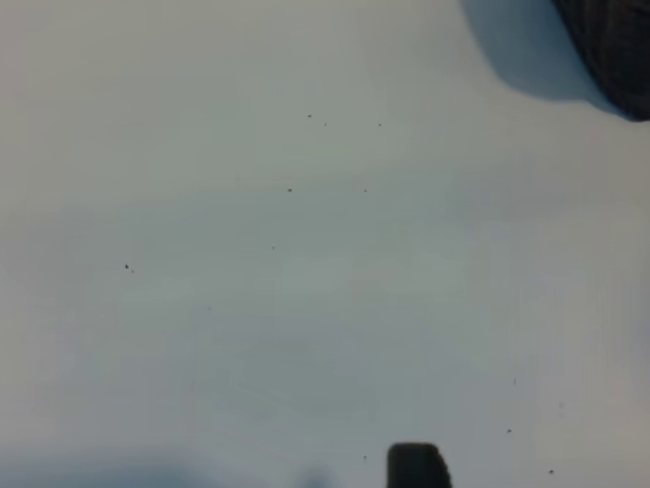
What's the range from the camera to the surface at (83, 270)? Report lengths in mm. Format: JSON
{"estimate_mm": 220}
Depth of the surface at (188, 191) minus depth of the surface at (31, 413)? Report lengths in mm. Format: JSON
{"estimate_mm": 43}
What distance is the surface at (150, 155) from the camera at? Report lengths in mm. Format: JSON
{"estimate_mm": 246}
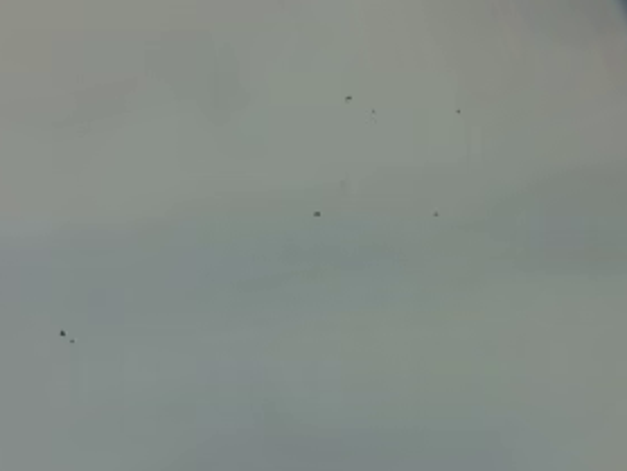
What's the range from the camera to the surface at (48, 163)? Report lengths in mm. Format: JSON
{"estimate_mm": 249}
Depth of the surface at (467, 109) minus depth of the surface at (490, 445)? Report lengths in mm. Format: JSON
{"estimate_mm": 50}
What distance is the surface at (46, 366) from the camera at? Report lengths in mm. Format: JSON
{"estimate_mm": 218}
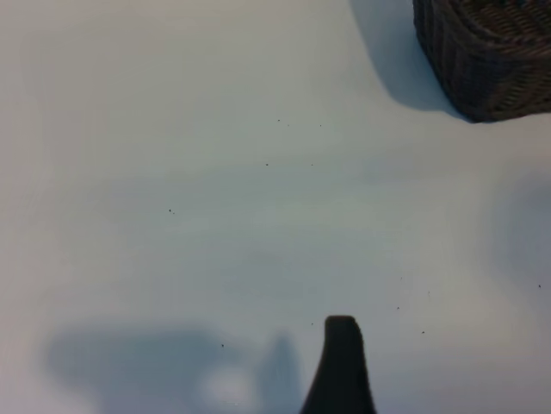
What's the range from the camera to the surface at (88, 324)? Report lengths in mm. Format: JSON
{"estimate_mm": 189}
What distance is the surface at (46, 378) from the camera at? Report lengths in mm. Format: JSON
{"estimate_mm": 176}
